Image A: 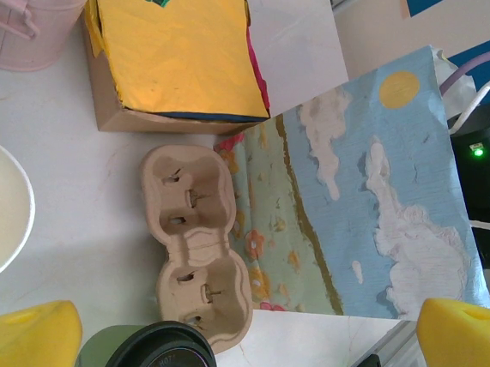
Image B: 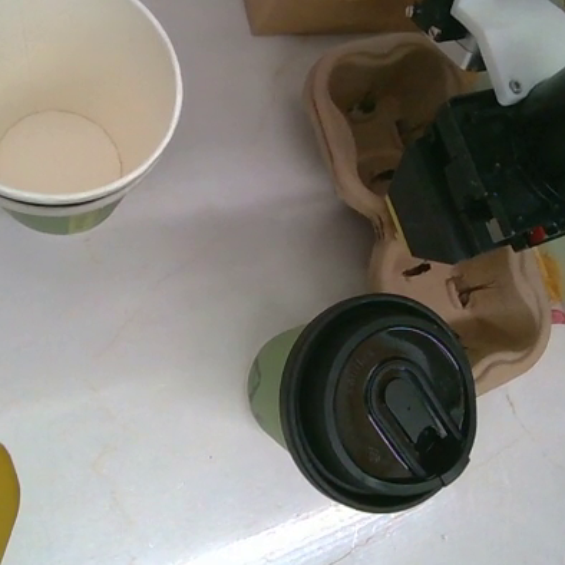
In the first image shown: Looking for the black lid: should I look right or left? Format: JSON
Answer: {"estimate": "left"}
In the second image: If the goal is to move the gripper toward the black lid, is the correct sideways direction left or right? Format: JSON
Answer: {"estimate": "right"}
